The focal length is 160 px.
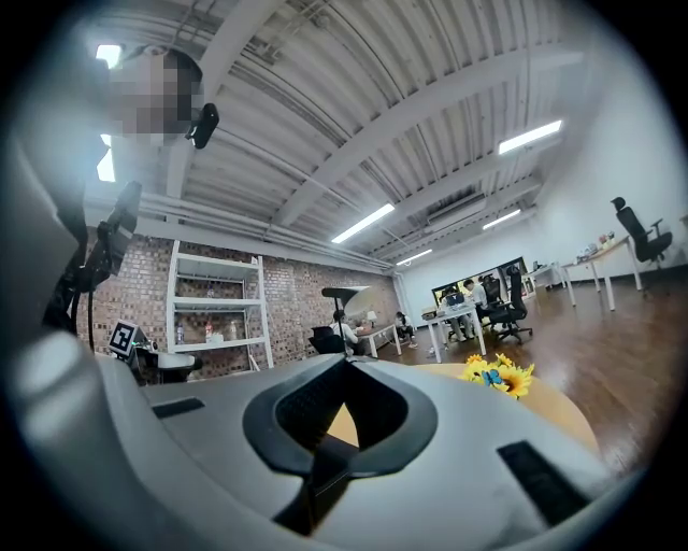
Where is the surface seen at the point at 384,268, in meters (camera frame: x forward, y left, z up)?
(5.332, -1.269, 0.110)

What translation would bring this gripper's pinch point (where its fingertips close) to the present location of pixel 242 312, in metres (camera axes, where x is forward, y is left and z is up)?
(1.837, 1.385, -0.495)

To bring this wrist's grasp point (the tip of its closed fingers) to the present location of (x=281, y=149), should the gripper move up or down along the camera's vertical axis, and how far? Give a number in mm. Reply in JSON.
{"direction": "up", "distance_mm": 1407}

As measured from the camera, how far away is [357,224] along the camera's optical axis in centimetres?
232.8

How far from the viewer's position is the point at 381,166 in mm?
1996

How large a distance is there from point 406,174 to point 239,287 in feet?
9.740

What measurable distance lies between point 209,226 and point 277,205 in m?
1.086

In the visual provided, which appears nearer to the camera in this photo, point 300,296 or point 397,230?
point 300,296

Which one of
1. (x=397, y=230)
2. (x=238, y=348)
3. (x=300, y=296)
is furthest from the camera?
(x=397, y=230)

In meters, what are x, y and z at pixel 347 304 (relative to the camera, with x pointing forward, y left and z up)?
(0.578, -0.006, -0.116)

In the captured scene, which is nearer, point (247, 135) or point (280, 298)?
point (247, 135)

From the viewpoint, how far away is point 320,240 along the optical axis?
2983 millimetres

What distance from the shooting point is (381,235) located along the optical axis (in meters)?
3.876

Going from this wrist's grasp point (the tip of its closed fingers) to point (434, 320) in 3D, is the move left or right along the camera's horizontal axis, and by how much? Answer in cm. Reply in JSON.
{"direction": "right", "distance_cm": 130.9}

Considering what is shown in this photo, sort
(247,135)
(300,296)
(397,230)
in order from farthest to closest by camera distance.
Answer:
(397,230), (300,296), (247,135)

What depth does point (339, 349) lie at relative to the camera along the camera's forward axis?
193.2cm

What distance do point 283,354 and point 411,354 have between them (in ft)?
7.721

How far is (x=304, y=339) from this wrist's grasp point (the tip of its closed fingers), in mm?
2740

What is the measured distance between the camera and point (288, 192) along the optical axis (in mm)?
2133

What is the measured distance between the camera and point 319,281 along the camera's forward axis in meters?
3.290

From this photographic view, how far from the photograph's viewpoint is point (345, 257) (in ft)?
13.035

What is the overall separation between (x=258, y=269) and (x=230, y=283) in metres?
0.617

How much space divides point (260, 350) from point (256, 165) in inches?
92.11

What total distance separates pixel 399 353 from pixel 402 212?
2796 millimetres

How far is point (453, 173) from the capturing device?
2.200 meters

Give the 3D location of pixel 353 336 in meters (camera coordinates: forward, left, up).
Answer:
(2.212, -0.099, -0.911)
